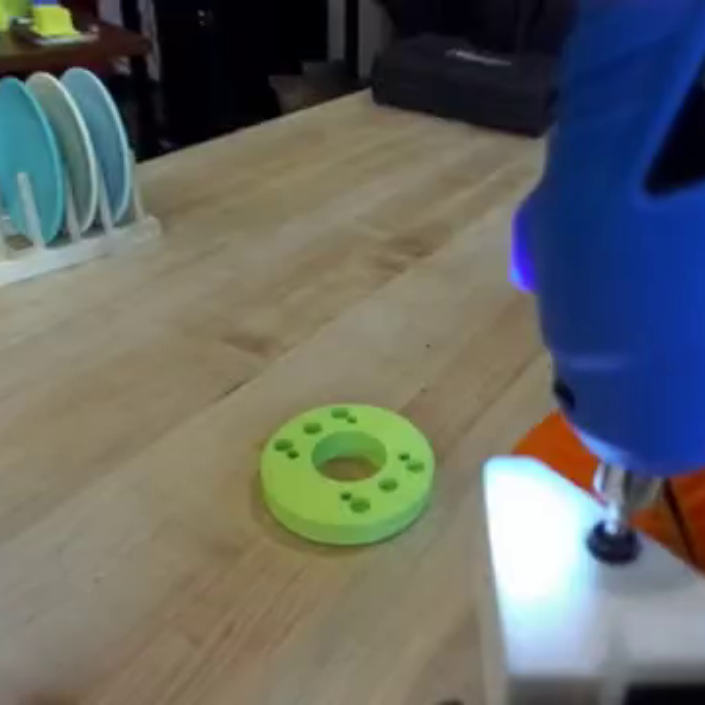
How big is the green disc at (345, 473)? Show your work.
Physical size ≈ 8.6 cm
Edges: (259, 473), (431, 473)
Apparent size = 431 - 259 = 172 px
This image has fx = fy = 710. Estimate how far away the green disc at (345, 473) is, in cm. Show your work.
Depth = focal length × physical size / apparent size = 710 × 8.6 / 172 = 35.5 cm
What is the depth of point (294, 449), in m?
0.37
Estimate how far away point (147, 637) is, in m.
0.30
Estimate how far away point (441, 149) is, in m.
0.80
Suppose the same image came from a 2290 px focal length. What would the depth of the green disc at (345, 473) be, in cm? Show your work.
Depth = focal length × physical size / apparent size = 2290 × 8.6 / 172 = 114.5 cm
